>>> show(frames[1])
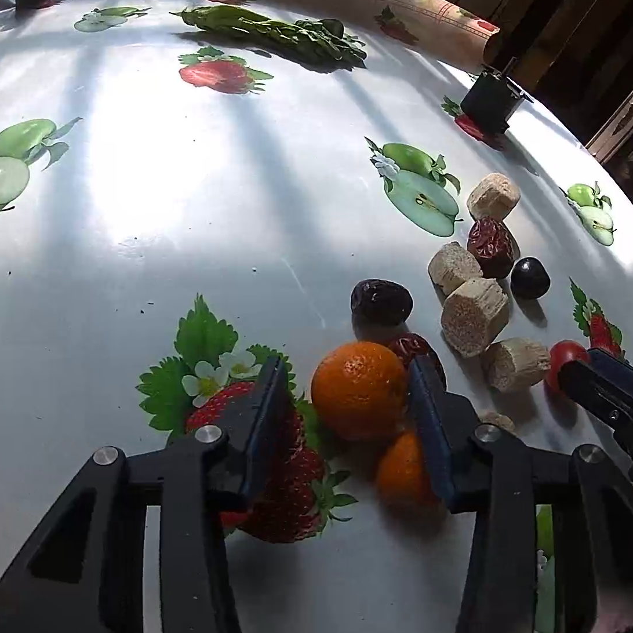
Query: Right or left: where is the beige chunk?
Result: right
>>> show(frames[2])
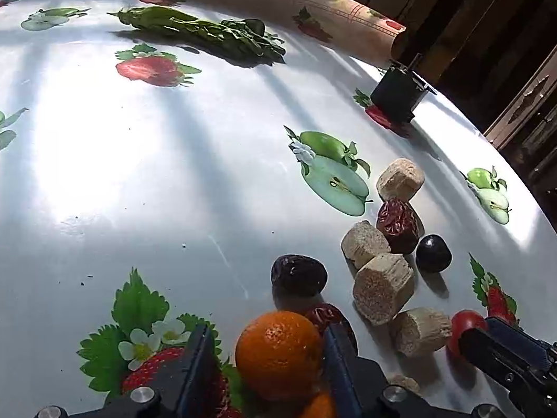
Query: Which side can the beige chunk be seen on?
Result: right
